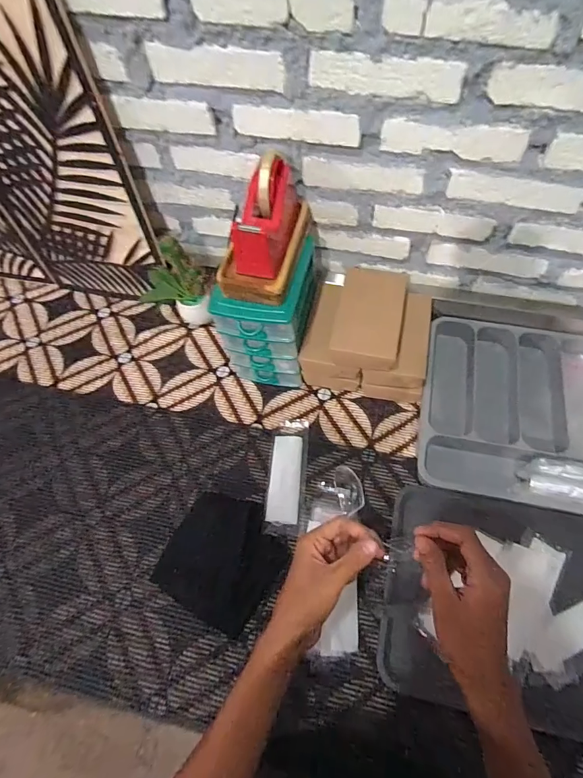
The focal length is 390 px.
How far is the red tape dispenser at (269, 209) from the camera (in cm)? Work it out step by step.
Endpoints: (280, 155), (240, 276)
Real size: about 18.5 cm
Size in the image = sqrt((280 - 240)^2 + (276 - 155)^2) = 127 px
Depth = focal length * real size / size in the image = 390 * 18.5 / 127 = 56.8 cm
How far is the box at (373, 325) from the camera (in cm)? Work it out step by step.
Endpoints: (375, 269), (360, 369)
Real size: about 17.1 cm
Size in the image = sqrt((375 - 360)^2 + (369 - 269)^2) = 101 px
Depth = focal length * real size / size in the image = 390 * 17.1 / 101 = 66.0 cm
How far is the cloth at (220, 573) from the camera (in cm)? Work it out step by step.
Endpoints: (261, 504), (187, 611)
Real size: about 20.4 cm
Size in the image = sqrt((261 - 187)^2 + (611 - 504)^2) = 130 px
Depth = focal length * real size / size in the image = 390 * 20.4 / 130 = 61.2 cm
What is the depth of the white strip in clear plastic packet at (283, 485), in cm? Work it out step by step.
Endpoints: (292, 420), (280, 534)
Real size: about 19.6 cm
Size in the image = sqrt((292 - 280)^2 + (534 - 420)^2) = 115 px
Depth = focal length * real size / size in the image = 390 * 19.6 / 115 = 66.5 cm
